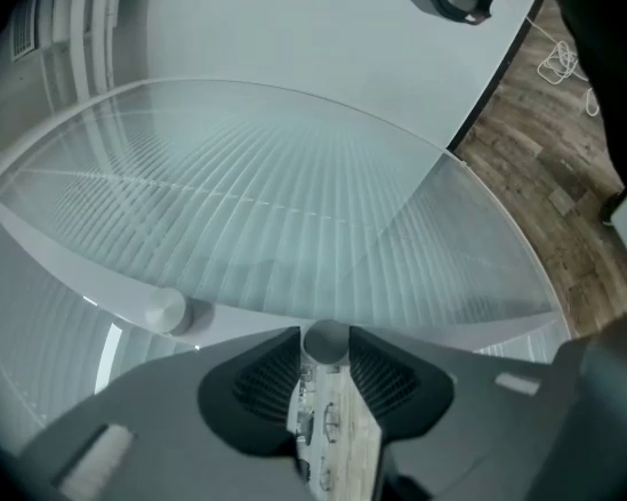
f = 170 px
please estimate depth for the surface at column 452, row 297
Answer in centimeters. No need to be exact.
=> 21 centimeters
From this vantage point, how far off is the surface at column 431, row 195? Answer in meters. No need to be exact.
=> 0.40 meters
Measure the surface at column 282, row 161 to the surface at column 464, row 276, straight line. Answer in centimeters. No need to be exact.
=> 41 centimeters
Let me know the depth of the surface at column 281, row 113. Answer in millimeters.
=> 462 millimeters
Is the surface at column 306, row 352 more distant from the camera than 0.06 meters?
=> Yes
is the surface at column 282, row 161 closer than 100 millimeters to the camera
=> No
